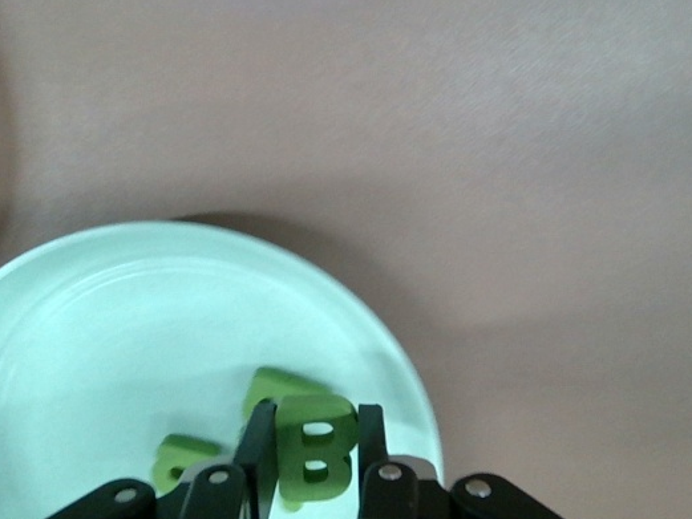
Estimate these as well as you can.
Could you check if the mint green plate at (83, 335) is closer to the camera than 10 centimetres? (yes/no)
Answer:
no
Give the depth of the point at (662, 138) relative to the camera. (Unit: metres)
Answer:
approx. 0.192 metres
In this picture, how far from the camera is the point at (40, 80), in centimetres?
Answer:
approx. 19.0 centimetres
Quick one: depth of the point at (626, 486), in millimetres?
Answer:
approx. 222 millimetres
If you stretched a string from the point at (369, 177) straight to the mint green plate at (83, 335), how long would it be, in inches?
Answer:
approx. 5.0 inches
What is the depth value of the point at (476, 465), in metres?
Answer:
approx. 0.221 metres
